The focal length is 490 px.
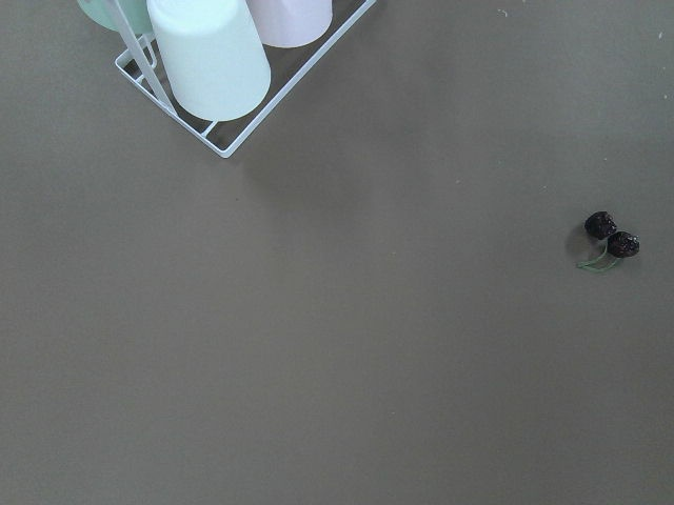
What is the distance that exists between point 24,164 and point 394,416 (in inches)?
15.34

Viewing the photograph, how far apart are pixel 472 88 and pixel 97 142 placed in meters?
0.352

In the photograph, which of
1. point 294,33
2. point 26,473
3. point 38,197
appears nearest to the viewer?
point 294,33

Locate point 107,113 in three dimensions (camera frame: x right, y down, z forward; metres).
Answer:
(-0.208, -0.129, 0.444)

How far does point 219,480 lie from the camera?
39.6 centimetres

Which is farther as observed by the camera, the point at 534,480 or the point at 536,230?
the point at 536,230

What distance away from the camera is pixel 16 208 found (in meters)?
0.423

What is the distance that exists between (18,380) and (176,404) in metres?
0.130

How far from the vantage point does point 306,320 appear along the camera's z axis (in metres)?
0.424

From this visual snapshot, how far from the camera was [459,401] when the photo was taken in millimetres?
421

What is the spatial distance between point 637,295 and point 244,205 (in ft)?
1.206

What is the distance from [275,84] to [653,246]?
38.6 centimetres

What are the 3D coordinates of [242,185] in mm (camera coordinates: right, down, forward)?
(-85, -63, 441)

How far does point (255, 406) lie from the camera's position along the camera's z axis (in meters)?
0.408

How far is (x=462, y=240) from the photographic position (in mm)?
446

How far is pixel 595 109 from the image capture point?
48.0cm

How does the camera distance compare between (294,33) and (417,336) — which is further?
(417,336)

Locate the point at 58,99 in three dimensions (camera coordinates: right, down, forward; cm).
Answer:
(-25.3, -14.2, 44.3)

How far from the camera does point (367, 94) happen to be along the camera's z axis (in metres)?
0.465

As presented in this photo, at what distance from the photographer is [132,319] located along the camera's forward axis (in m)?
0.414

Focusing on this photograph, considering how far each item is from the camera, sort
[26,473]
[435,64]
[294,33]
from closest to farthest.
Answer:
[294,33] < [26,473] < [435,64]

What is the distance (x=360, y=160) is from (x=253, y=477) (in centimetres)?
28.8

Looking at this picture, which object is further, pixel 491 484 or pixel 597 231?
pixel 597 231
